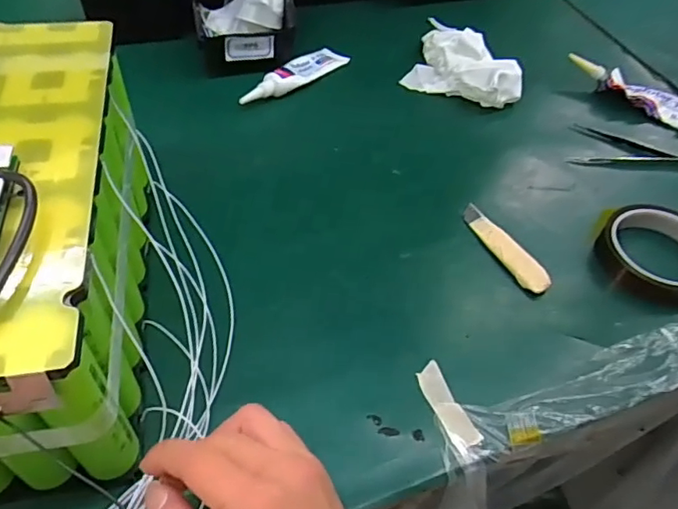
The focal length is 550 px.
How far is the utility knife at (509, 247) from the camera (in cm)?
46.1
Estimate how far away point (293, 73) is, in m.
0.579
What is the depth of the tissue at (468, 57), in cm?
58.8
